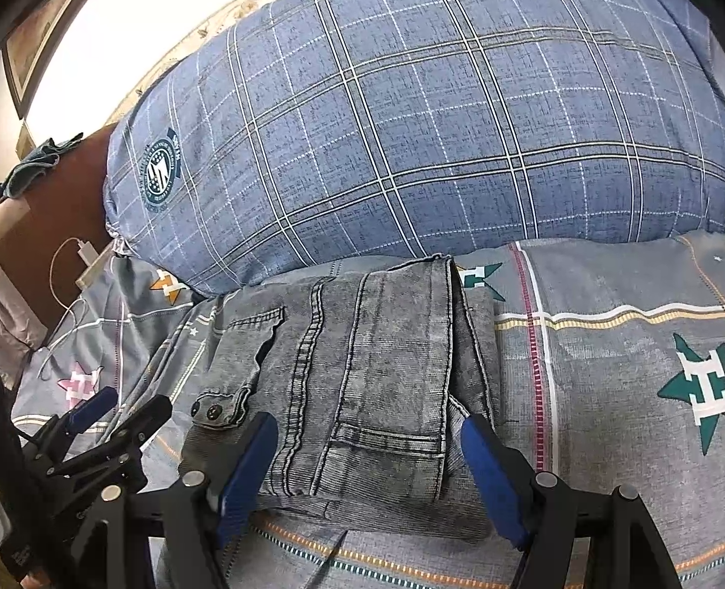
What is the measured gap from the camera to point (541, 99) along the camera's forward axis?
257 mm

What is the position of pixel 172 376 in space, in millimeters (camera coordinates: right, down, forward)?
(-272, 109, 370)

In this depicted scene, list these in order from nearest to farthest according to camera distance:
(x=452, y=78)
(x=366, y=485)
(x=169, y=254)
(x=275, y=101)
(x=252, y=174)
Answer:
(x=366, y=485) → (x=452, y=78) → (x=275, y=101) → (x=252, y=174) → (x=169, y=254)

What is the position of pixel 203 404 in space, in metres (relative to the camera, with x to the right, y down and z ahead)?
(-0.131, 0.086, 0.216)

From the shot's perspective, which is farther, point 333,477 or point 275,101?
point 275,101

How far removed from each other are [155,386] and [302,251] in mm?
296

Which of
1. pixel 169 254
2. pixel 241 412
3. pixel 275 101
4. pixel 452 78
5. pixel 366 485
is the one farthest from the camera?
pixel 169 254

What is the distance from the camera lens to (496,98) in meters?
0.277

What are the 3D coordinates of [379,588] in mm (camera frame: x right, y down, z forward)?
(9, 174, 122)

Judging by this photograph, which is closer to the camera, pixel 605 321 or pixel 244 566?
pixel 244 566

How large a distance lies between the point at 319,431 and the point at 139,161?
0.629 meters

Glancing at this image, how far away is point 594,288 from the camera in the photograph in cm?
23.1

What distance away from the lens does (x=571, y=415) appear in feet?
0.519

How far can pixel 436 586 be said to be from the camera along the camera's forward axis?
0.372 feet

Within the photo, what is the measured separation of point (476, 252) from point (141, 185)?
24.59 inches

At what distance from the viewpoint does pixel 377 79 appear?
1.022ft

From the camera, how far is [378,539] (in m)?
0.148

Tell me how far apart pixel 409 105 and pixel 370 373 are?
0.305 meters

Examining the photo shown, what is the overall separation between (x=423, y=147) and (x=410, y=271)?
18.4 centimetres

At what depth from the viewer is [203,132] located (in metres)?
0.404

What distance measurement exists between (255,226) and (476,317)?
0.354m

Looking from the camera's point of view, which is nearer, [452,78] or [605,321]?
[605,321]

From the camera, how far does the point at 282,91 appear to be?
349mm
